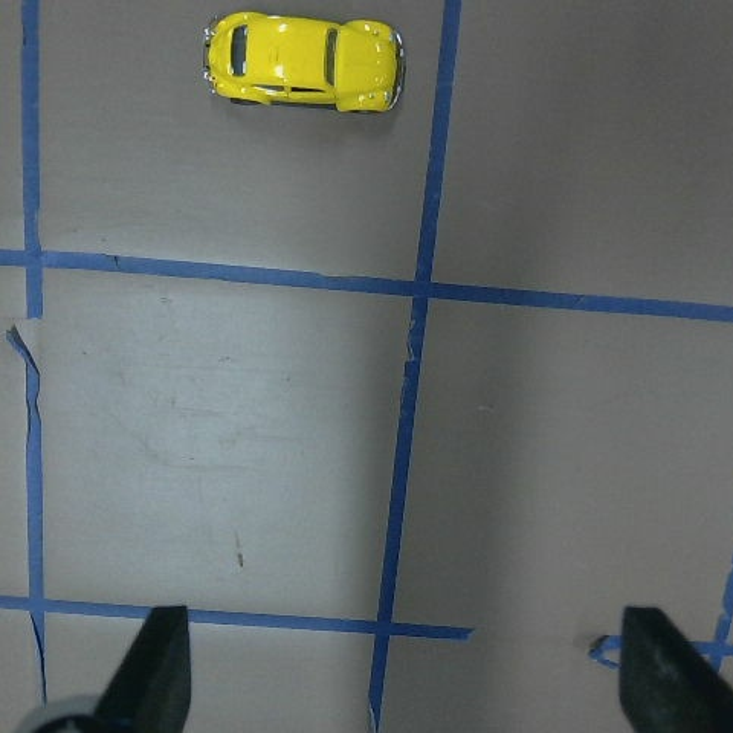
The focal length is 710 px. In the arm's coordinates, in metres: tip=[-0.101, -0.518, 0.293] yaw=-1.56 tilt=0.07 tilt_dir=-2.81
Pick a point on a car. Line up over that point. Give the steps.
Car: pixel (264, 60)
Going straight down, the gripper lands at: (356, 374)
Error right in the picture ~ -0.048 m
Error up in the picture ~ 0.183 m
Picture right, in the arm's axes = (cos(yaw), sin(yaw)) = (cos(-1.56), sin(-1.56)) = (0.011, -1.000)
Picture up, in the arm's axes = (-sin(yaw), cos(yaw)) = (1.000, 0.011)
Move = error right * picture right + error up * picture up = -0.048 * (0.011, -1.000) + 0.183 * (1.000, 0.011) = (0.182, 0.050) m
Goal = tip + move = (-0.101, -0.518) + (0.182, 0.050) = (0.081, -0.468) m
Distance to move = sqrt(0.182**2 + 0.050**2) = 0.189 m
Lined up to begin with (within 0.02 m)? 0.189 >= 0.02, so no
